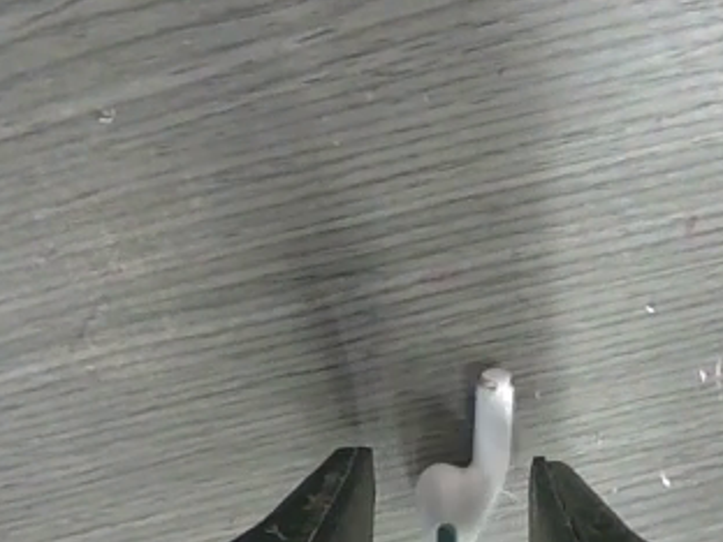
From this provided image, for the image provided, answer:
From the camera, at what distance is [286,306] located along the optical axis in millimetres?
145

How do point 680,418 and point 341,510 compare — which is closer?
point 341,510

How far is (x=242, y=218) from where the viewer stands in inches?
5.50

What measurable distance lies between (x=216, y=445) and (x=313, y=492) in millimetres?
38

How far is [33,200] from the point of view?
138 millimetres

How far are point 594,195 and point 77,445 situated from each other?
9.3cm

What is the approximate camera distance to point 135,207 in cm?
13.9

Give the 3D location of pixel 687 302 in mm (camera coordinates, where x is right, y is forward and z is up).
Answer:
(54, 146, -5)

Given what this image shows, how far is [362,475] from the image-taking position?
0.144 meters

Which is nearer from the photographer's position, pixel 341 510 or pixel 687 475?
pixel 341 510

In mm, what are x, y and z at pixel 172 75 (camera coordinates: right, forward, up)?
(-26, 132, 27)

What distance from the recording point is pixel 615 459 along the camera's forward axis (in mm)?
158

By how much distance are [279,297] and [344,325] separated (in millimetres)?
11

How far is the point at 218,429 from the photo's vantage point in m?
0.153

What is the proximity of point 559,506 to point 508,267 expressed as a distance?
4.2cm

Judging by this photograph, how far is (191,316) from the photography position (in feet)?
0.477

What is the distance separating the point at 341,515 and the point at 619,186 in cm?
6.5

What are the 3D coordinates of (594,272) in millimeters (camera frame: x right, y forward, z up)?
(37, 144, 0)

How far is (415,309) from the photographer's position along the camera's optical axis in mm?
146

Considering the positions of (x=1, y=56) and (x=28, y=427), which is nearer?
(x=1, y=56)

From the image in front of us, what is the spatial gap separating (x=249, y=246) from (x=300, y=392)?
26mm
